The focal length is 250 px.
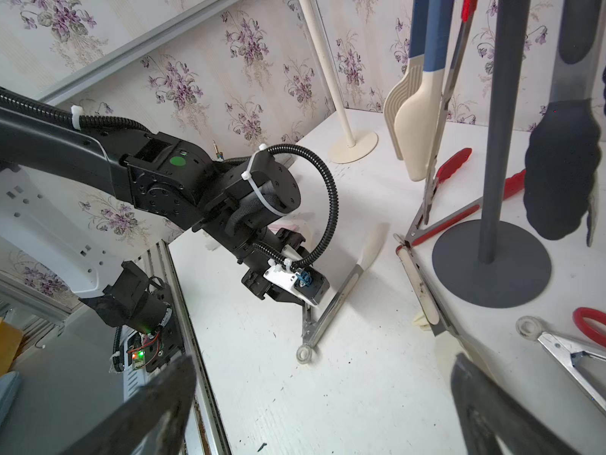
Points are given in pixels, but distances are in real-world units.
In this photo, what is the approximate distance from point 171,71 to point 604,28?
784mm

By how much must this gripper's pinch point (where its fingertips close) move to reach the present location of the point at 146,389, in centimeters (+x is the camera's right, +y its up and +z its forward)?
(-5.3, 0.5, -1.6)

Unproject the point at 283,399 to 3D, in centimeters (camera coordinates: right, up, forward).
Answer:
(-2.5, -21.6, 34.9)

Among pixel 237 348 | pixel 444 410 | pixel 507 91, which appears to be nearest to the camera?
pixel 507 91

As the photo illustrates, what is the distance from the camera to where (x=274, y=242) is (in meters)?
0.356

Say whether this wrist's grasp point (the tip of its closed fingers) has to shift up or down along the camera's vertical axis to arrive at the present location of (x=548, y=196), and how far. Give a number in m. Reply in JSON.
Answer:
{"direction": "up", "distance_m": 0.069}

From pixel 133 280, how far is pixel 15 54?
0.488 meters

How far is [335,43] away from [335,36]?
0.018m

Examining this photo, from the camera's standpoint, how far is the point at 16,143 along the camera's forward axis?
0.276 metres

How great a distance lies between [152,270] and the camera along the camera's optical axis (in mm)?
709

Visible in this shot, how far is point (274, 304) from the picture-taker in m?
0.459

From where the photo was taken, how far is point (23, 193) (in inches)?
13.47

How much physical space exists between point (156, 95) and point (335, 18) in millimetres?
530

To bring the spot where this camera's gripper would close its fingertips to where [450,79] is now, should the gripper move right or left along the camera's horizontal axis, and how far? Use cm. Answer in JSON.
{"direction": "right", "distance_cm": 10.7}

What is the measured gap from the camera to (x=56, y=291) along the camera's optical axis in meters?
0.712

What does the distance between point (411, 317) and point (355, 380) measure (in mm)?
108

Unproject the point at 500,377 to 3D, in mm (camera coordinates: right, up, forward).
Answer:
(214, -151, 264)

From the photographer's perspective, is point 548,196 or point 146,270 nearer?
point 548,196

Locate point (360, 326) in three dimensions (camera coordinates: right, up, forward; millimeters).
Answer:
(85, -134, 366)

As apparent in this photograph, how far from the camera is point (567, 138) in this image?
136mm

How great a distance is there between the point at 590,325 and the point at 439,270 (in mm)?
158

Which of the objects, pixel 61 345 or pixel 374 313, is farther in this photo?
pixel 61 345

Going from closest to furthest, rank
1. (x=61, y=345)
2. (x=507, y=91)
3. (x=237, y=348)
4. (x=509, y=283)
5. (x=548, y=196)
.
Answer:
(x=548, y=196)
(x=507, y=91)
(x=509, y=283)
(x=237, y=348)
(x=61, y=345)

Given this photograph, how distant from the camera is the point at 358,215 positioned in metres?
0.517

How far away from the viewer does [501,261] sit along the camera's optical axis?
0.336m

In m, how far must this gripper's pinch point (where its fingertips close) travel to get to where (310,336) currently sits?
0.310
